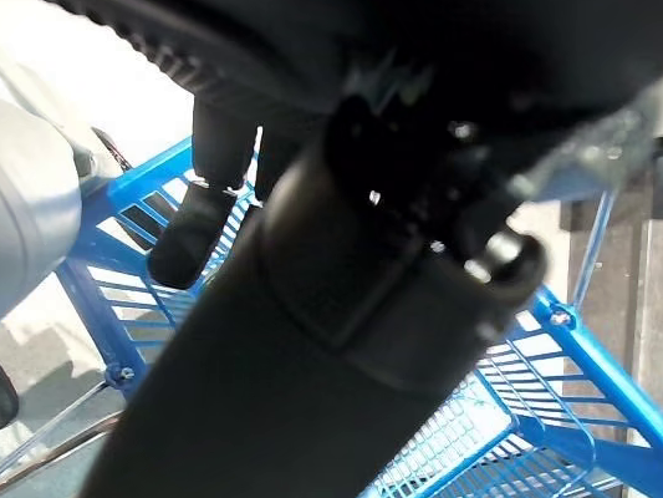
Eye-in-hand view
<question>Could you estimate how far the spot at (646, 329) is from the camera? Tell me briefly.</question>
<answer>564 mm or so.</answer>
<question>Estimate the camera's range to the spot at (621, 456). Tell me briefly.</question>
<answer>Roughly 224 mm.</answer>
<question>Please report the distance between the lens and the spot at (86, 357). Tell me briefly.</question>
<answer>Maybe 473 mm.</answer>
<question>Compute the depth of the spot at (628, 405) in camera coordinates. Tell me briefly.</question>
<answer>Around 200 mm.</answer>
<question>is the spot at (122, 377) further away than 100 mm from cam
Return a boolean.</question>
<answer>true</answer>
